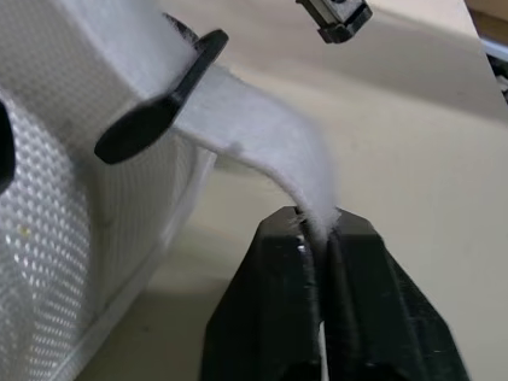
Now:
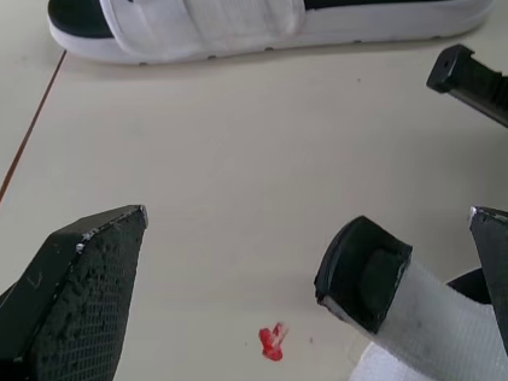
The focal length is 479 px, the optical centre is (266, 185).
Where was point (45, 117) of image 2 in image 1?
out of view
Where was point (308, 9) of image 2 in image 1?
out of view
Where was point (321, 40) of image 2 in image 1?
out of view
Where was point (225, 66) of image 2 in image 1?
out of view
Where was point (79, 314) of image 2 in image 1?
on the gripper
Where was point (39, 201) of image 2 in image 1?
out of view
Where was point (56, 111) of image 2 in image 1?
out of view
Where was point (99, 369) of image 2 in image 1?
on the gripper
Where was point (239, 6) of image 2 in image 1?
out of view
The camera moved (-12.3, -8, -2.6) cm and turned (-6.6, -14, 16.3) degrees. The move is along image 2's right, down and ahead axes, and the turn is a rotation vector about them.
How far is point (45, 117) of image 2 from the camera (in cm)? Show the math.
Match in image 1: out of view, so can't triangulate
Estimated depth: about 26.3 cm
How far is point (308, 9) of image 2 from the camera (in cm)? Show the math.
Match in image 1: out of view, so can't triangulate
Estimated depth: about 25.6 cm
